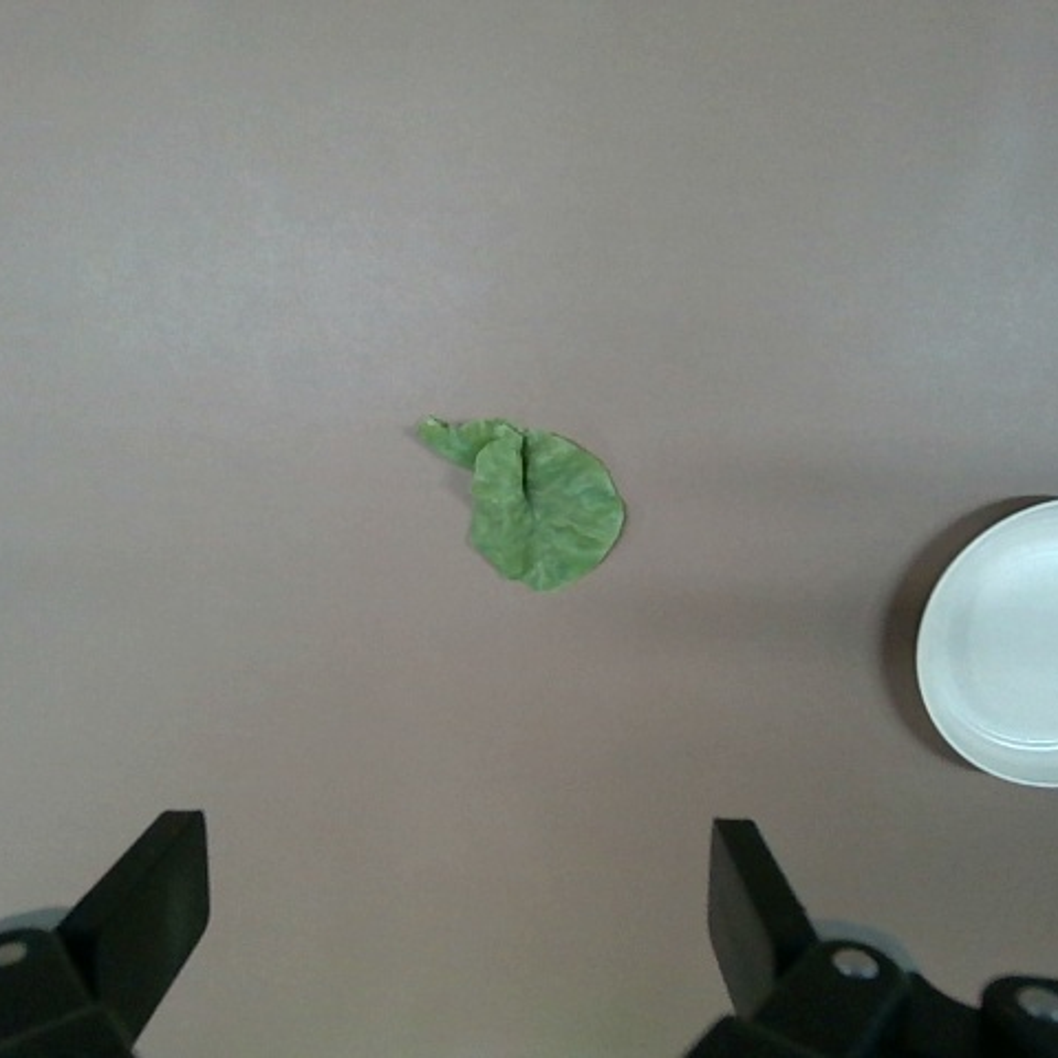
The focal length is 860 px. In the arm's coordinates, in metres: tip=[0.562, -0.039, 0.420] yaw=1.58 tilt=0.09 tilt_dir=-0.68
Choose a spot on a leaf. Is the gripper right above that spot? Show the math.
Leaf: pixel (547, 508)
Spot straight below the gripper: (533, 534)
Offset right in the picture ≈ 0.010 m
Offset up in the picture ≈ 0.018 m
Picture right, in the arm's axes = (cos(yaw), sin(yaw)) = (cos(1.58), sin(1.58)) = (-0.009, 1.000)
Picture up, in the arm's axes = (-sin(yaw), cos(yaw)) = (-1.000, -0.009)
Move = offset right * picture right + offset up * picture up = 0.010 * (-0.009, 1.000) + 0.018 * (-1.000, -0.009) = (-0.018, 0.010) m
Goal = tip + move = (0.562, -0.039) + (-0.018, 0.010) = (0.544, -0.029) m
Length of the move = sqrt((-0.018)^2 + 0.010^2) = 0.021 m
Lined up (within 0.02 m)? 0.021 >= 0.02, so no
